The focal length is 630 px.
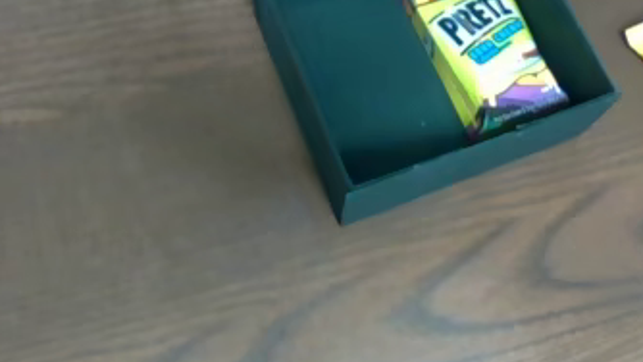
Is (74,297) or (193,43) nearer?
(74,297)

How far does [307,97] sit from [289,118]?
78 mm

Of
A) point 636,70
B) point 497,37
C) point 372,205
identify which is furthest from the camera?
point 636,70

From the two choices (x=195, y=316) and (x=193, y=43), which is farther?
(x=193, y=43)

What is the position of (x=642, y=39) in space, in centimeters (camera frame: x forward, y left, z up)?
(48.6, -26.2, 11.6)

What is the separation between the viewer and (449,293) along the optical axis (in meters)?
0.436

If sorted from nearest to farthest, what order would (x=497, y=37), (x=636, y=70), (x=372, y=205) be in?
(x=372, y=205) → (x=497, y=37) → (x=636, y=70)

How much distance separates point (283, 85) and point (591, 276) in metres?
0.271

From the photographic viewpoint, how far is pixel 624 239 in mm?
447

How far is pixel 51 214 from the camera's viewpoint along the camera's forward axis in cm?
45.4

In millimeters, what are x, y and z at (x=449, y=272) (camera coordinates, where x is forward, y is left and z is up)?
(441, -93, -66)

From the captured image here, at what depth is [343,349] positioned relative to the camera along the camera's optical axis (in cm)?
42.4

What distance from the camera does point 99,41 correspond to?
496mm

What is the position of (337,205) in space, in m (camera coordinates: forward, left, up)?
(0.420, -0.012, -0.016)

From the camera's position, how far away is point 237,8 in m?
0.506

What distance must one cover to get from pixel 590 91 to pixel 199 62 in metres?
0.291

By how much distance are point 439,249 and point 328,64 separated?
0.547 ft

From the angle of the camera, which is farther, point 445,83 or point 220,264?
point 445,83

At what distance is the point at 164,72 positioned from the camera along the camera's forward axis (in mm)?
489

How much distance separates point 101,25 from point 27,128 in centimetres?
9.4

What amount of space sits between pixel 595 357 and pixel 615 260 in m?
0.073

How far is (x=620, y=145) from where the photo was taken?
47.2cm

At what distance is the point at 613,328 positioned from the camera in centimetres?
42.8
